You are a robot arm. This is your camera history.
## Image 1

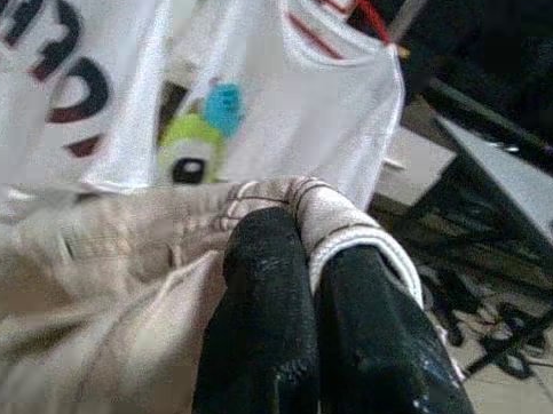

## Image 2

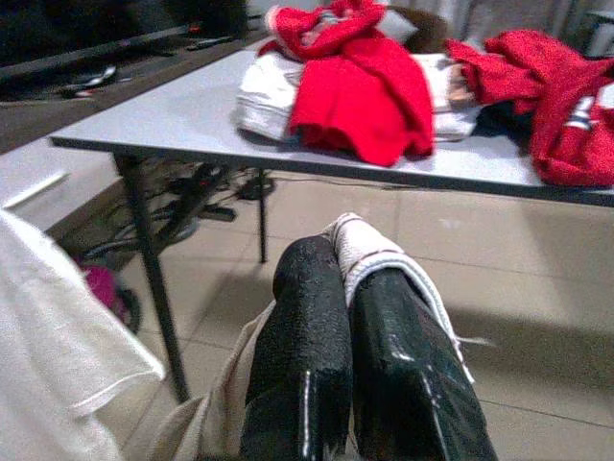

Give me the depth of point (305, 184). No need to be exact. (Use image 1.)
Around 0.10 m.
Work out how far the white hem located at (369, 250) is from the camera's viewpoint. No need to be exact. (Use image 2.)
Around 0.08 m.
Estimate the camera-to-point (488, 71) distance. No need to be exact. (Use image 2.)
Around 0.47 m.
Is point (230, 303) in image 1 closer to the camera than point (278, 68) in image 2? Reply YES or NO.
YES.
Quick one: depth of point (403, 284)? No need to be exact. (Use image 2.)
Around 0.07 m.
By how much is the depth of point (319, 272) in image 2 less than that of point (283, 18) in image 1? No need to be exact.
0.56 m.
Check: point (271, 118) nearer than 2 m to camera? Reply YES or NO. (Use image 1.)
YES.
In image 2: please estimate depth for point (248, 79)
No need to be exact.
Around 0.52 m.
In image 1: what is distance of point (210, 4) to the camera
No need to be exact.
Around 0.66 m.
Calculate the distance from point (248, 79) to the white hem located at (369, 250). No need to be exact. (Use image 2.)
Around 0.50 m.
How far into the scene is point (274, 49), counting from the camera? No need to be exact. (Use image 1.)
Around 0.65 m.
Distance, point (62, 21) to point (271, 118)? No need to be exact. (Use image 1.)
Around 0.29 m.
